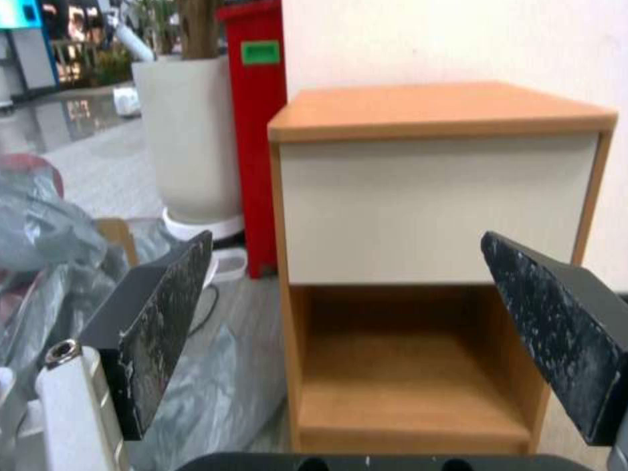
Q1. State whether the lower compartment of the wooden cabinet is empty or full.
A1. It looks empty.

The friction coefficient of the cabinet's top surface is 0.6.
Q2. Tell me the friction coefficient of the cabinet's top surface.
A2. The friction coefficient of the cabinet's top surface is 0.6.

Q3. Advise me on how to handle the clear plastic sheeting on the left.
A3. Grip a loose fold and lift it slowly so it doesn't snag or tear.

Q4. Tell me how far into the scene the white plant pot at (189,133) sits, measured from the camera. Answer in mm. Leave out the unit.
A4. 953

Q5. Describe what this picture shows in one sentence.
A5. A gripper's two dark jaws frame a small wooden cabinet with a white front panel, with a large planter, a red container and clear plastic sheeting to its left.

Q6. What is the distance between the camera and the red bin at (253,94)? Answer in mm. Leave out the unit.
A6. 840

